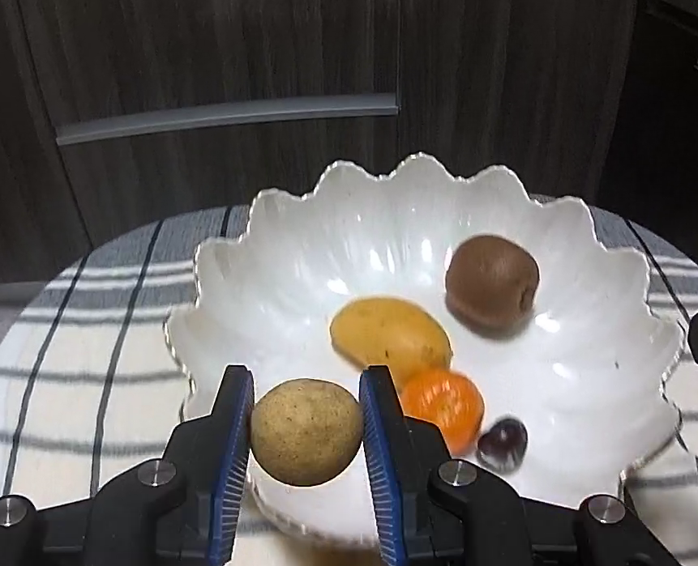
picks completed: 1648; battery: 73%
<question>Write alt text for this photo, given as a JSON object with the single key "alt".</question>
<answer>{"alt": "A black and blue gripper holds a round tan object over a scalloped white bowl containing fruit-like items on a table with a striped cloth."}</answer>
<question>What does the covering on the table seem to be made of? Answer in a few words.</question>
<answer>Woven fabric</answer>
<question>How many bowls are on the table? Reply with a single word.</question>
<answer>One</answer>
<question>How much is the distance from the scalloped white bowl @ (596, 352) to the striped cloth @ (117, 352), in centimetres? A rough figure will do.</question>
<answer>32</answer>
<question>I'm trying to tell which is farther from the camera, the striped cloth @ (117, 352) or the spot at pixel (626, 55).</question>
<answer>spot at pixel (626, 55)</answer>
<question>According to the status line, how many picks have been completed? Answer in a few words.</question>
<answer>1648 picks</answer>
